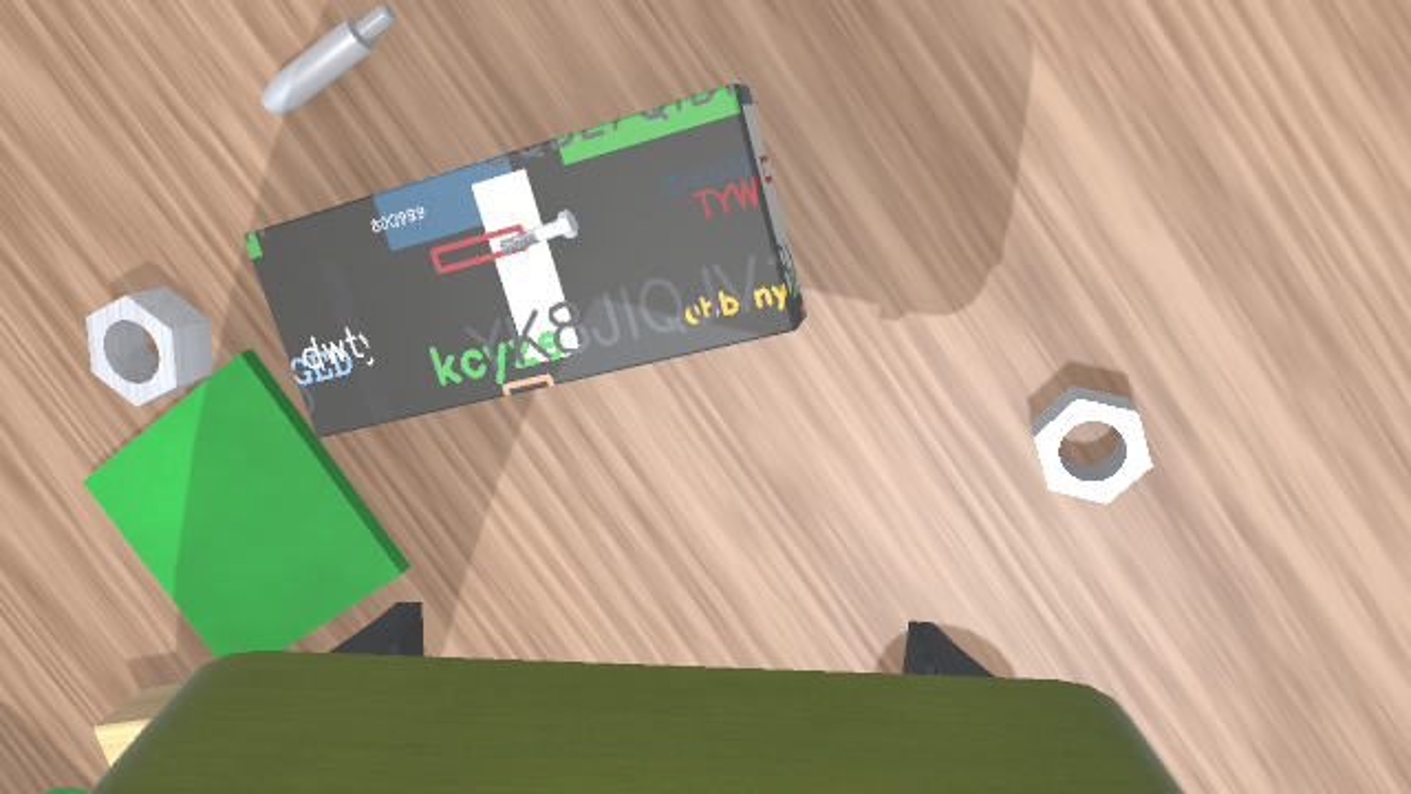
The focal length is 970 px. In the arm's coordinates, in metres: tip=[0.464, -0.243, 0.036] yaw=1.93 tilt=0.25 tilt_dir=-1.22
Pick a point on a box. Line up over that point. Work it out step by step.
Box: pixel (550, 307)
Where the gripper would land: (770, 450)
Error right in the picture ≈ -0.061 m
Error up in the picture ≈ 0.041 m
Picture right, in the arm's axes = (cos(yaw), sin(yaw)) = (cos(1.93), sin(1.93)) = (-0.352, 0.936)
Picture up, in the arm's axes = (-sin(yaw), cos(yaw)) = (-0.936, -0.352)
Move = error right · picture right + error up · picture up = -0.061 · (-0.352, 0.936) + 0.041 · (-0.936, -0.352) = (-0.017, -0.072) m
Goal = tip + move = (0.464, -0.243) + (-0.017, -0.072) = (0.447, -0.315) m
Length of the move = √((-0.017)² + (-0.072)²) = 0.074 m
Already lined up (within 0.02 m)? 0.074 ≥ 0.02, so no
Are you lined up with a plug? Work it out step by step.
Plug: pixel (325, 60)
Where the gripper would land: (770, 450)
Error right in the picture ≈ -0.134 m
Error up in the picture ≈ 0.103 m
Picture right, in the arm's axes = (cos(yaw), sin(yaw)) = (cos(1.93), sin(1.93)) = (-0.352, 0.936)
Picture up, in the arm's axes = (-sin(yaw), cos(yaw)) = (-0.936, -0.352)
Move = error right · picture right + error up · picture up = -0.134 · (-0.352, 0.936) + 0.103 · (-0.936, -0.352) = (-0.049, -0.162) m
Goal = tip + move = (0.464, -0.243) + (-0.049, -0.162) = (0.415, -0.405) m
Length of the move = √((-0.049)² + (-0.162)²) = 0.169 m
Lined up (within 0.02 m)? 0.169 ≥ 0.02, so no
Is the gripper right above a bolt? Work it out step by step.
Bolt: pixel (543, 232)
Where the gripper would land: (770, 450)
Error right in the picture ≈ -0.061 m
Error up in the picture ≈ 0.062 m
Picture right, in the arm's axes = (cos(yaw), sin(yaw)) = (cos(1.93), sin(1.93)) = (-0.352, 0.936)
Picture up, in the arm's axes = (-sin(yaw), cos(yaw)) = (-0.936, -0.352)
Move = error right · picture right + error up · picture up = -0.061 · (-0.352, 0.936) + 0.062 · (-0.936, -0.352) = (-0.037, -0.079) m
Goal = tip + move = (0.464, -0.243) + (-0.037, -0.079) = (0.427, -0.322) m
Length of the move = √((-0.037)² + (-0.079)²) = 0.087 m
Lined up (within 0.02 m)? 0.087 ≥ 0.02, so no
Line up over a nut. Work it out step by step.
Nut: pixel (1105, 470)
Where the gripper would land: (770, 450)
Error right in the picture ≈ 0.090 m
Error up in the picture ≈ 0.010 m (as if seen from straight overhead; perspective puts the point's pixel below the landing spot)
Picture right, in the arm's axes = (cos(yaw), sin(yaw)) = (cos(1.93), sin(1.93)) = (-0.352, 0.936)
Picture up, in the arm's axes = (-sin(yaw), cos(yaw)) = (-0.936, -0.352)
Move = error right · picture right + error up · picture up = 0.090 · (-0.352, 0.936) + 0.010 · (-0.936, -0.352) = (-0.041, 0.081) m
Goal = tip + move = (0.464, -0.243) + (-0.041, 0.081) = (0.423, -0.162) m
Length of the move = √((-0.041)² + 0.081²) = 0.091 m
Already lined up (within 0.02 m)? 0.091 ≥ 0.02, so no
